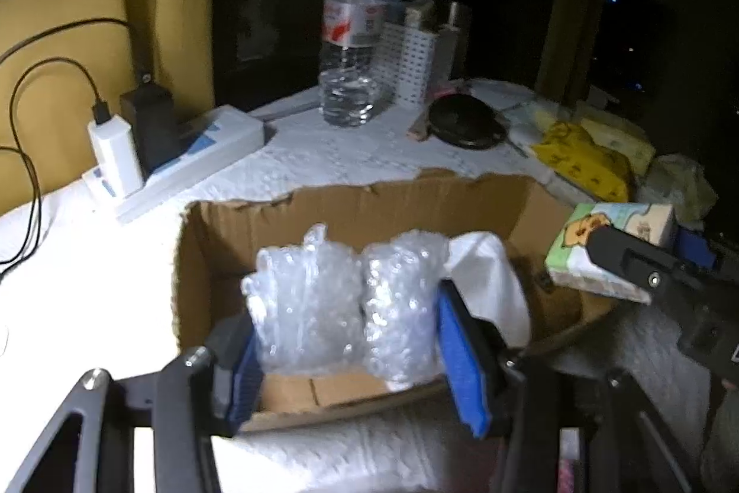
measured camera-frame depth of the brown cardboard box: 22.0 centimeters
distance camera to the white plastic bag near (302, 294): 9.9 centimeters
